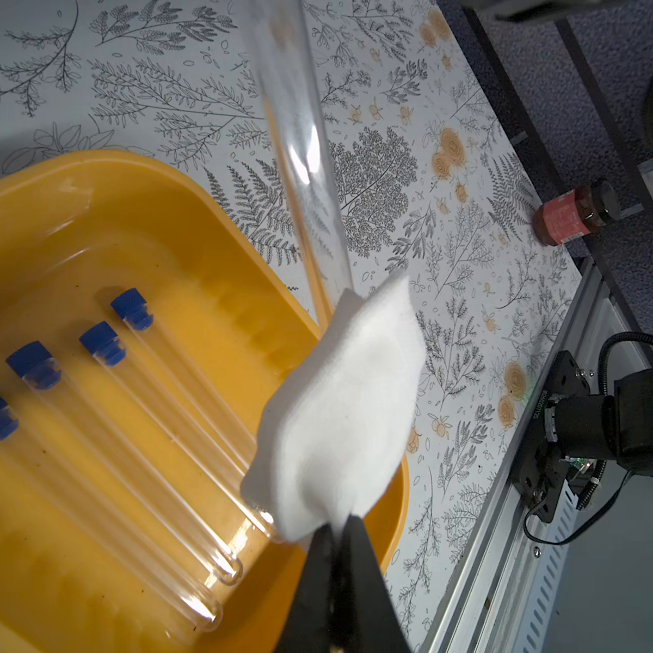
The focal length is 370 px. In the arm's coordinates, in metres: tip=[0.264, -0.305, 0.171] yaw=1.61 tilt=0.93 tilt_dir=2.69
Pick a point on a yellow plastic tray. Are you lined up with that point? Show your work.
Yellow plastic tray: pixel (4, 270)
Spot straight below the gripper: (198, 489)
Offset right in the image ≈ -0.102 m
Offset up in the image ≈ 0.093 m
Image right, in the arm's axes = (cos(yaw), sin(yaw)) = (cos(1.61), sin(1.61)) = (-0.039, 0.999)
Image up, in the arm's axes = (-sin(yaw), cos(yaw)) = (-0.999, -0.039)
Move = offset right * image right + offset up * image up = -0.102 * (-0.039, 0.999) + 0.093 * (-0.999, -0.039) = (-0.089, -0.106) m
New position = tip + move = (0.264, -0.305) + (-0.089, -0.106) = (0.175, -0.411) m
Length of the move = sqrt((-0.089)^2 + (-0.106)^2) = 0.138 m
Lined up (within 0.02 m)? 0.138 >= 0.02, so no
